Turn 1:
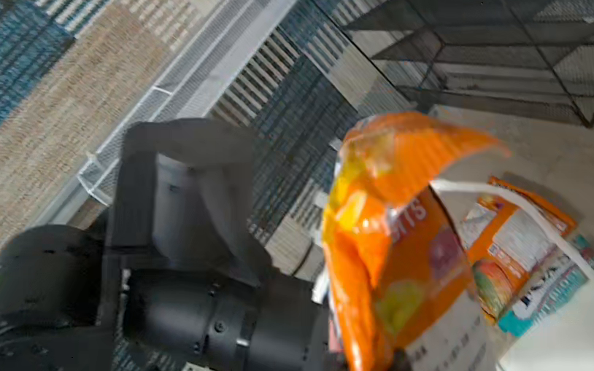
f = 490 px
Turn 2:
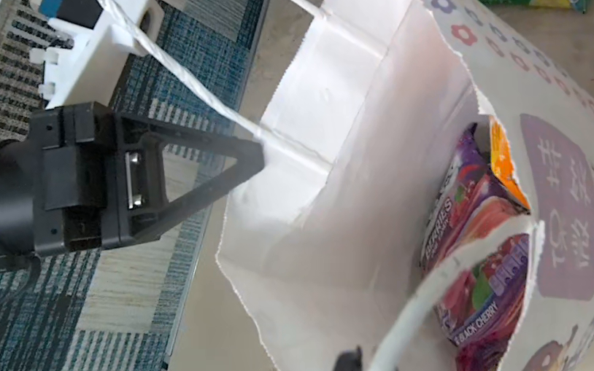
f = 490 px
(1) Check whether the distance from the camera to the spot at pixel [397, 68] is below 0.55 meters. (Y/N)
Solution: Y.
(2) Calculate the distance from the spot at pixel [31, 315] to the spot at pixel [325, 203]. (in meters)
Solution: Roughly 0.575 meters.
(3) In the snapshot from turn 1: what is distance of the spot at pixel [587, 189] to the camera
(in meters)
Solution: Roughly 0.581 meters.
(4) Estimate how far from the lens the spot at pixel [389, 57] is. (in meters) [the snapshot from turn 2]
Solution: Roughly 0.288 meters.
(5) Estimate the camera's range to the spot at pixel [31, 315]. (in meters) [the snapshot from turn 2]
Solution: Roughly 0.735 meters.
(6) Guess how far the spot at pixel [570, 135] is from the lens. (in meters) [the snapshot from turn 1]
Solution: Roughly 0.636 meters.
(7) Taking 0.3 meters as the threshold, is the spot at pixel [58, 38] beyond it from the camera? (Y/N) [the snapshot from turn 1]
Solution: Y.
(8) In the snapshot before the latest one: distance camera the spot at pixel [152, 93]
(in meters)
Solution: Roughly 0.681 meters.
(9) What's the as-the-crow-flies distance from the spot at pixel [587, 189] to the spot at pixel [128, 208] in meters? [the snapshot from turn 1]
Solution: Roughly 0.546 meters.
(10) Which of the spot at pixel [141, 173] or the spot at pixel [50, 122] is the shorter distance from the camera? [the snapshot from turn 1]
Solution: The spot at pixel [141, 173].
